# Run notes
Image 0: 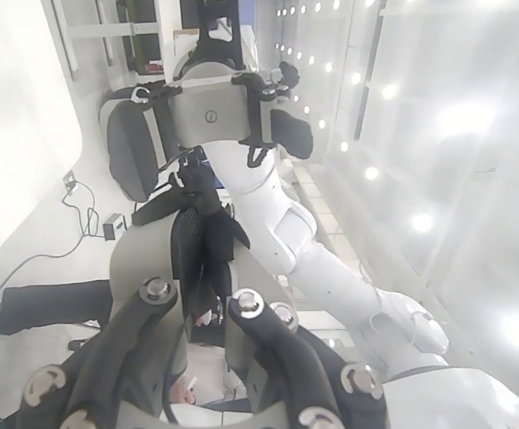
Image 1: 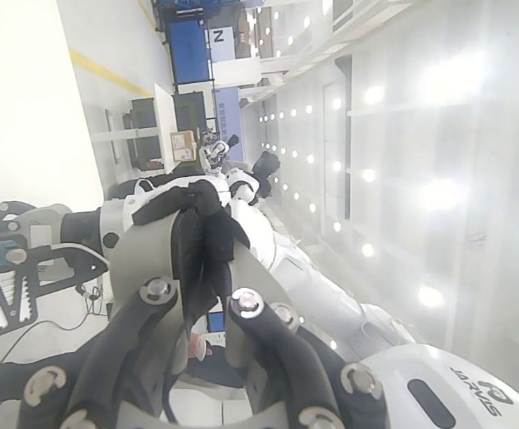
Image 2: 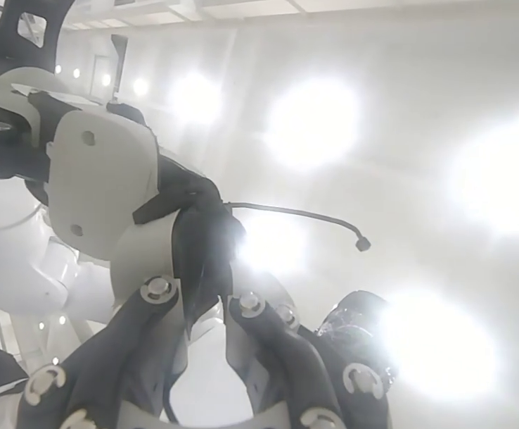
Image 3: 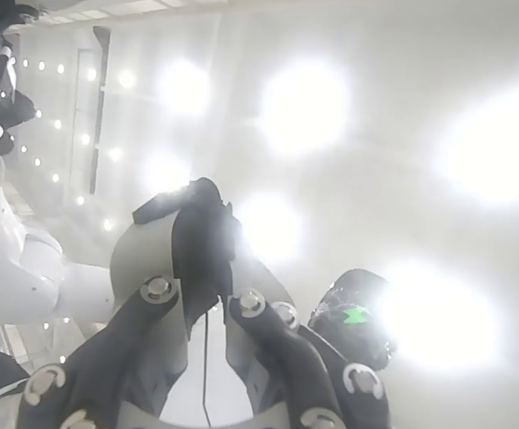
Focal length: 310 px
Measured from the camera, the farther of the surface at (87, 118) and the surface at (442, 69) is the surface at (87, 118).
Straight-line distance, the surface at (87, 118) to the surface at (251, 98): 3.57 m.
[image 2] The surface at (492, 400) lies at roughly 4.36 m from the camera.
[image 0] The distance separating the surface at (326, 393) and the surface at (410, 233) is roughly 5.62 m.
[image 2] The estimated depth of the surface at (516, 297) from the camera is 4.12 m.
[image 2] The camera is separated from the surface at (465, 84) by 4.16 m.
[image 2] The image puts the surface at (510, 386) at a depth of 4.27 m.
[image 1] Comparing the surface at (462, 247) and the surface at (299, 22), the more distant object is the surface at (299, 22).
